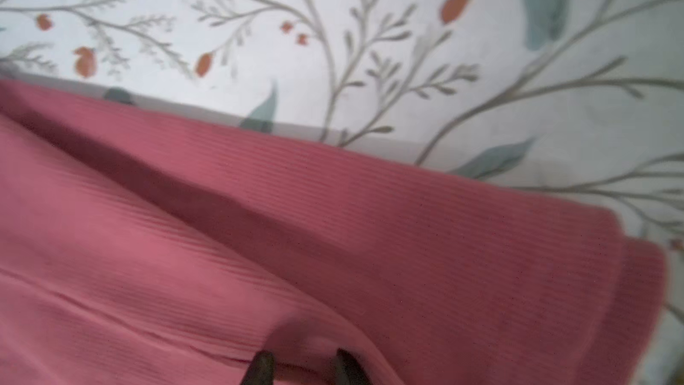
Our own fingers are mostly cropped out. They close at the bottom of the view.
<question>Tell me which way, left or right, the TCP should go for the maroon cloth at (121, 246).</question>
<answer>left</answer>
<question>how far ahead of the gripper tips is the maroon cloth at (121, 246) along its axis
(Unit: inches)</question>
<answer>1.1</answer>
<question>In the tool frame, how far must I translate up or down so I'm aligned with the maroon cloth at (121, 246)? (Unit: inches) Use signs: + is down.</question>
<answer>-1.1</answer>
